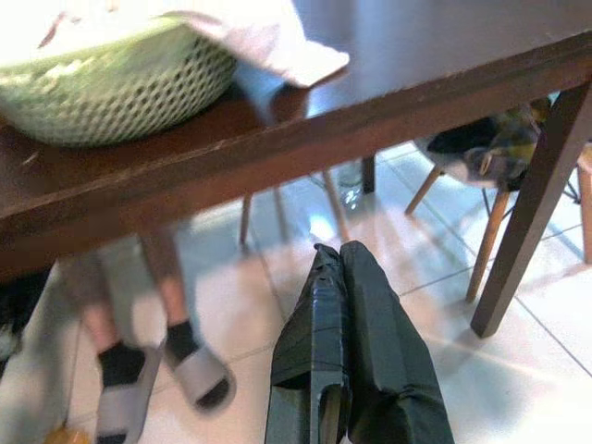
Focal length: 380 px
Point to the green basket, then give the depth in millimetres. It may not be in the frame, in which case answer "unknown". (110,78), 288 millimetres
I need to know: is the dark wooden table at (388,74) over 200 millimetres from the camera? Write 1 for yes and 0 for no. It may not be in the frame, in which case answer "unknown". 1
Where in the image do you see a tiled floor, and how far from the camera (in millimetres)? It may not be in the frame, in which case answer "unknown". (278,277), 1108 millimetres
